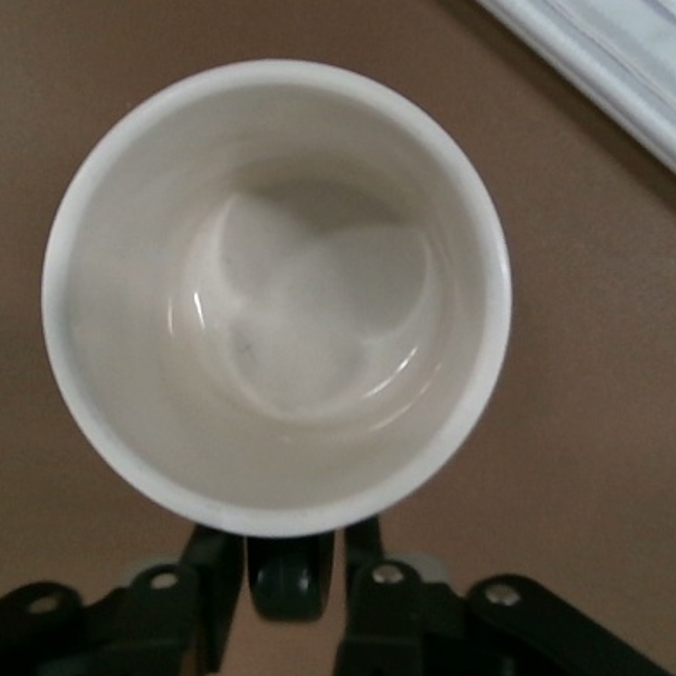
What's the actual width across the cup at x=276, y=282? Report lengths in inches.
Roughly 3.6 inches.

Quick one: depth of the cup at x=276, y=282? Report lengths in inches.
Depth: 8.1 inches.

